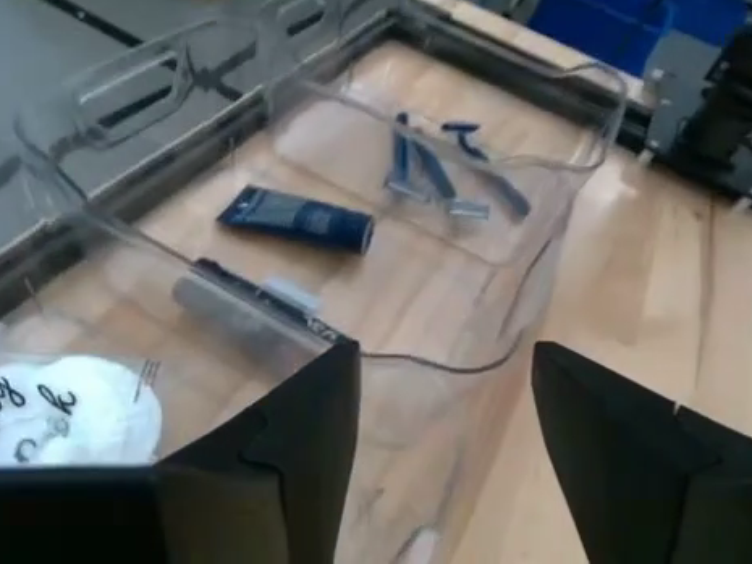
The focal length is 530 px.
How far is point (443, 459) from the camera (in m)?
0.290
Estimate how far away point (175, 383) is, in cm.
28.2
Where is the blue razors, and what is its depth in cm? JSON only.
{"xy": [435, 167], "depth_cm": 44.4}
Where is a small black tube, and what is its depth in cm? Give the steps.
Position in the image: (298, 220)
Opposite edges: (292, 238), (302, 197)
Apparent size = sqrt((302 - 292)^2 + (238 - 197)^2) = 42 px
Actual size: about 3.0 cm
Distance = focal length * actual size / apparent size = 530 * 3.0 / 42 = 37.9 cm
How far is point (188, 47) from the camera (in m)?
0.320
